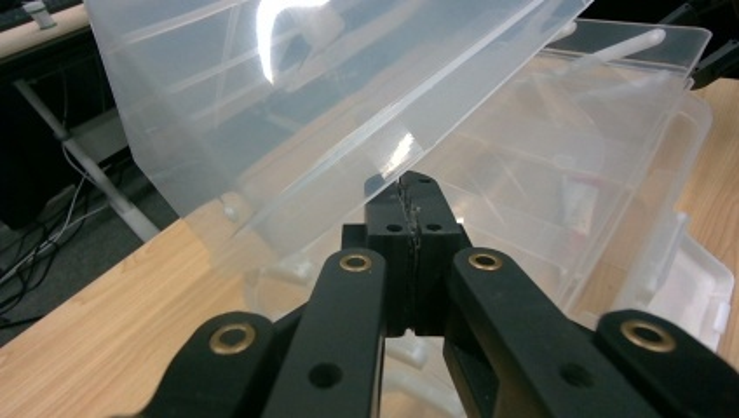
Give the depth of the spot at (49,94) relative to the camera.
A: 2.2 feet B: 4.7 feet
B
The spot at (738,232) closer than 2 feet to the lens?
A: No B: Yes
B
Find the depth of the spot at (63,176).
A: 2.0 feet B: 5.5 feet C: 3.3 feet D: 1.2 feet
B
